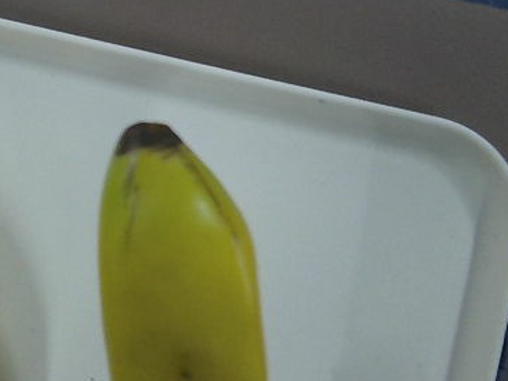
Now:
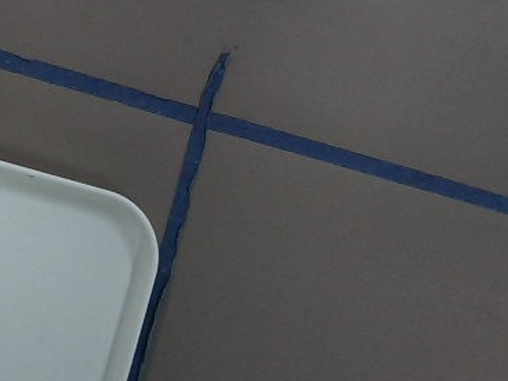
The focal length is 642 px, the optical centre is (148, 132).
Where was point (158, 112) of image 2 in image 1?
[490, 3]
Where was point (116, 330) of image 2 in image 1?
[457, 324]
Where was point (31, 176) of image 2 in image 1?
[319, 101]
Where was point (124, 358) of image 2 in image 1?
[478, 365]
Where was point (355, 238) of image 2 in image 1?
out of view
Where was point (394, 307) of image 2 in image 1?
out of view
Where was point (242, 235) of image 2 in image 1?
out of view
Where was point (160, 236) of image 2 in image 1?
out of view
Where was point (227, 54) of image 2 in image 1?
out of view
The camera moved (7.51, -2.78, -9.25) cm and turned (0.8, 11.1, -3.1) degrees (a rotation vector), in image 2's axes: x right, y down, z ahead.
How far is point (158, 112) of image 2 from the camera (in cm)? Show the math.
In image 1: (490, 3)
Lens distortion: small
Without the rotation = (490, 3) rotated by (-0.8, -11.1, 3.1) degrees = (349, 36)
Shift in x = 349 - 158 = 191 px
Pixels from centre = 349 - 148 = 201 px
Depth = (focal length * move right - pixels from centre * move ahead) / shift = (642 * 7.51 - 201 * (-9.25)) / 191 = (4821.42 - (-1859.25)) / 191 = 6680.67 / 191 = 35.0 cm
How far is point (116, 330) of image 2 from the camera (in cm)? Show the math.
In image 1: (457, 324)
Lens distortion: small
Without the rotation = (457, 324) rotated by (-0.8, -11.1, 3.1) degrees = (306, 333)
Shift in x = 306 - 116 = 190 px
Pixels from centre = 306 - 148 = 158 px
Depth = (focal length * move right - pixels from centre * move ahead) / shift = (642 * 7.51 - 158 * (-9.25)) / 190 = (4821.42 - (-1461.5)) / 190 = 6282.92 / 190 = 33.1 cm
